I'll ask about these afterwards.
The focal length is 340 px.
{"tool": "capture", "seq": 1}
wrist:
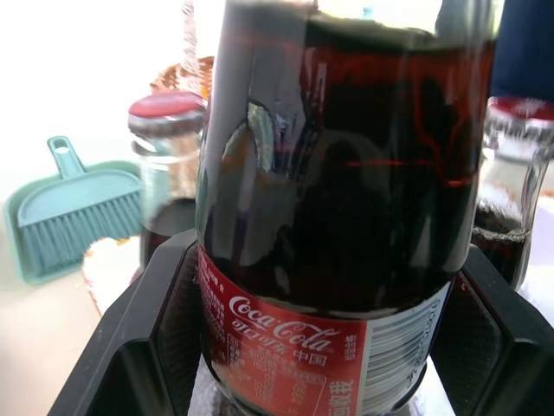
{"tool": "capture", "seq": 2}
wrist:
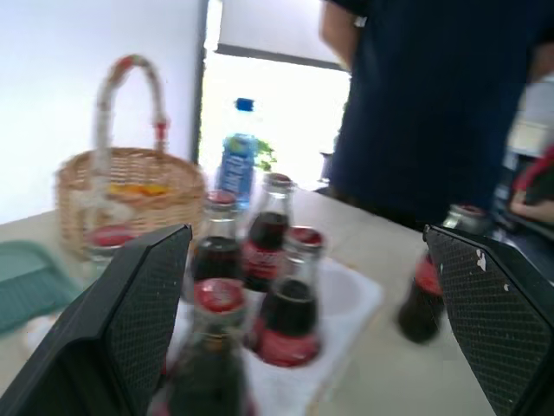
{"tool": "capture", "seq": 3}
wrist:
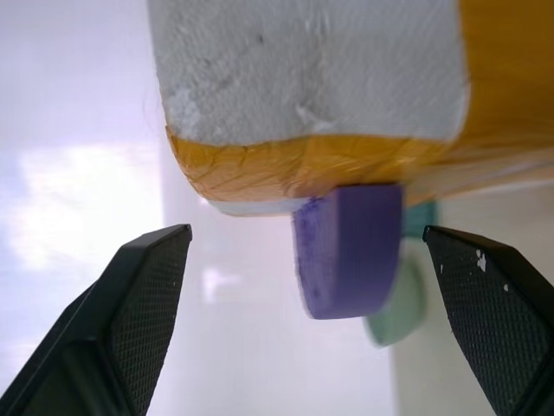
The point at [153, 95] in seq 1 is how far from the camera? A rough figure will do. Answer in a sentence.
The distance between the lens and the point at [153, 95] in seq 1 is 5 inches.
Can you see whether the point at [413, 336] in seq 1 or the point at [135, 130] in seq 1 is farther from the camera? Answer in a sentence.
Comparing the point at [135, 130] in seq 1 and the point at [413, 336] in seq 1, the more distant object is the point at [135, 130] in seq 1.
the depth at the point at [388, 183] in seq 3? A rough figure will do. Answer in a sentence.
The z-distance from the camera to the point at [388, 183] in seq 3 is 3 inches.
